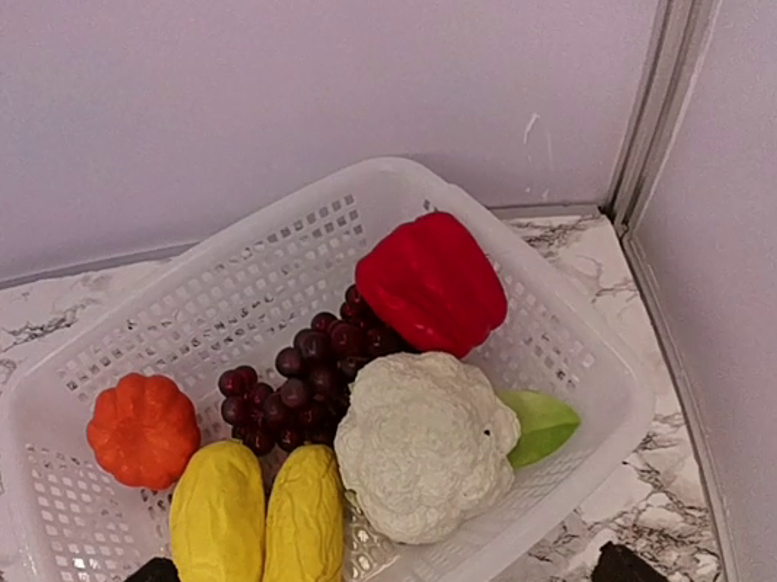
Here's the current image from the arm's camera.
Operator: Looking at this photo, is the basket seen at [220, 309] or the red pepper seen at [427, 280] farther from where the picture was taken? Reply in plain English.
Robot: Comparing how far the basket seen at [220, 309] and the red pepper seen at [427, 280] are from the camera, the farther is the basket.
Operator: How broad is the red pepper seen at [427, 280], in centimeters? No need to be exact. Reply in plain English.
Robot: The true width of the red pepper seen at [427, 280] is 7 cm.
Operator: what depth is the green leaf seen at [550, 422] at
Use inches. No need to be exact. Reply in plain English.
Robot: The z-distance from the camera to the green leaf seen at [550, 422] is 11 in.
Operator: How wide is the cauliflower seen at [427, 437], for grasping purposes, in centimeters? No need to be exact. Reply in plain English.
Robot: A gripper closing on the cauliflower seen at [427, 437] needs an opening of about 10 cm.
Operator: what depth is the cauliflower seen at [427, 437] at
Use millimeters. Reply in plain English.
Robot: The cauliflower seen at [427, 437] has a depth from the camera of 259 mm.
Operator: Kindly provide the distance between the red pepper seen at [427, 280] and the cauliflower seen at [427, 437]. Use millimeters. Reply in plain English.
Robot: A straight line from the red pepper seen at [427, 280] to the cauliflower seen at [427, 437] would be 92 mm long.
